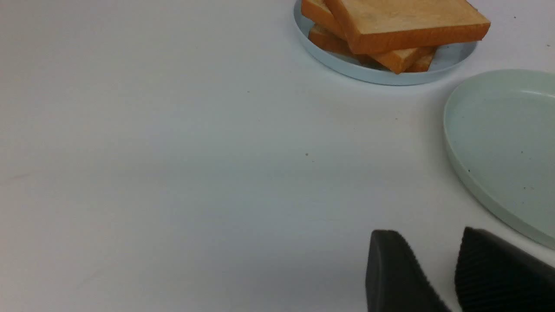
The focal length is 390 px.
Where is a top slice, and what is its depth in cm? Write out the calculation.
Location: (386, 25)
Endpoints: (341, 26), (489, 26)
Size in the image = 489 - 341 = 148 px
Actual size ~ 12.2 cm
Distance = focal length * actual size / size in the image = 390 * 12.2 / 148 = 32.1 cm
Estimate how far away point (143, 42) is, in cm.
36.9
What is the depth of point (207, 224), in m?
0.25
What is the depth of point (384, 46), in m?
0.32
